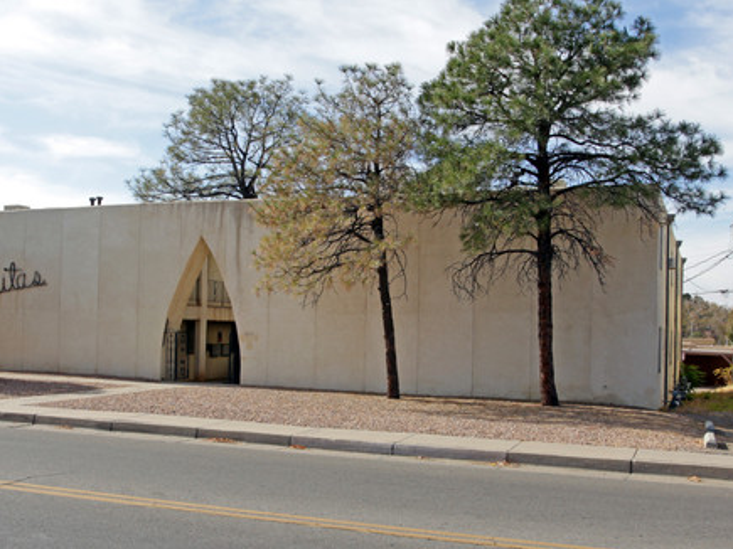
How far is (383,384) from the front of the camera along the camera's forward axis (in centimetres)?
2300

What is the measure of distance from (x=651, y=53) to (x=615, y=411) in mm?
7531

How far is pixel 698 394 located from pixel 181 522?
1150 inches

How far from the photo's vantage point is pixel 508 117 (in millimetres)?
17356

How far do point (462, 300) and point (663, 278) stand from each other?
19.0 ft

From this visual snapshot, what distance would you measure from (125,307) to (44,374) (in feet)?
10.8

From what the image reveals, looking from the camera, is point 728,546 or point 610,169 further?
point 610,169

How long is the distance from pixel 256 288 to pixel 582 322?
25.7 feet

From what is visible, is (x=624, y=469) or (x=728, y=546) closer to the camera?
(x=728, y=546)

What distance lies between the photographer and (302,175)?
64.1ft

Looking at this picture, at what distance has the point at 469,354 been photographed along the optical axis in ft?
73.0

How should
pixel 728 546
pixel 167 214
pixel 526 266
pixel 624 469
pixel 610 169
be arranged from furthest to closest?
1. pixel 167 214
2. pixel 526 266
3. pixel 610 169
4. pixel 624 469
5. pixel 728 546

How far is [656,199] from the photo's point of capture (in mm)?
18425

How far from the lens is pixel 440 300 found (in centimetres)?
2245

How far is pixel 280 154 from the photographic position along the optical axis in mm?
19581

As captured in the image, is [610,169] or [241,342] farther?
[241,342]

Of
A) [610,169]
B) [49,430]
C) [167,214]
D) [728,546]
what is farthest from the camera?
[167,214]

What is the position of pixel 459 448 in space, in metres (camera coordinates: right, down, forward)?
(1.34, 2.53, 12.87)

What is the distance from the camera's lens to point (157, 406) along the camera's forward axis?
17397mm

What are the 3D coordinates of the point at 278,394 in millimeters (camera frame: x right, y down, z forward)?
(-2155, 2957, 21376)

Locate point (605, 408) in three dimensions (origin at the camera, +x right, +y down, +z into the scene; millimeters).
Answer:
(5379, 3016, 20195)

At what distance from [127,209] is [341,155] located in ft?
31.0

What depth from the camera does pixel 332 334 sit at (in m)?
23.5
